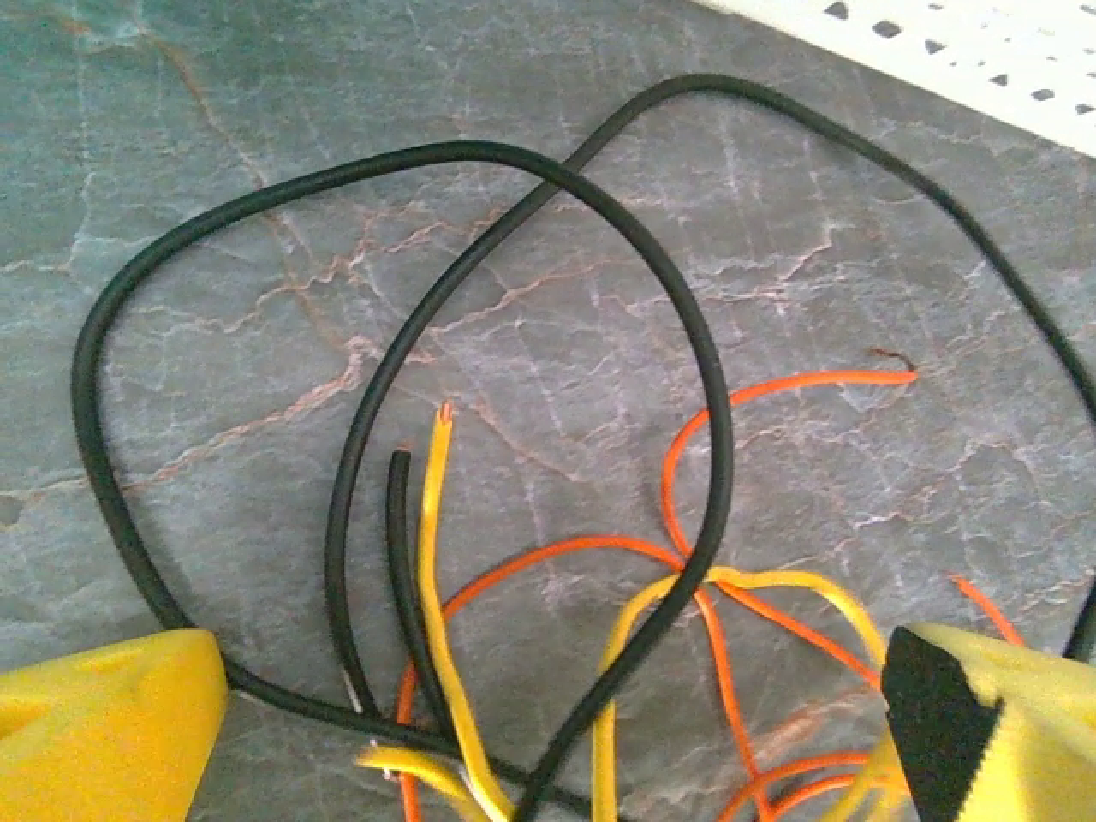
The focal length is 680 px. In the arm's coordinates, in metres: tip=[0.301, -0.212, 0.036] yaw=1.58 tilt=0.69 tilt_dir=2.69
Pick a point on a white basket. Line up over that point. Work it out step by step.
White basket: at (1014, 60)
Spot straight below the gripper: (501, 635)
Error right in the picture ≈ 0.109 m
Error up in the picture ≈ 0.117 m
Picture right, in the arm's axes = (cos(yaw), sin(yaw)) = (cos(1.58), sin(1.58)) = (-0.009, 1.000)
Picture up, in the arm's axes = (-sin(yaw), cos(yaw)) = (-1.000, -0.009)
Move = error right × picture right + error up × picture up = 0.109 × (-0.009, 1.000) + 0.117 × (-1.000, -0.009) = (-0.118, 0.108) m
Target = tip + move = (0.301, -0.212) + (-0.118, 0.108) = (0.183, -0.104) m
Distance to move = √((-0.118)² + 0.108²) = 0.160 m
Lined up before the move (within 0.02 m)? 0.160 ≥ 0.02, so no
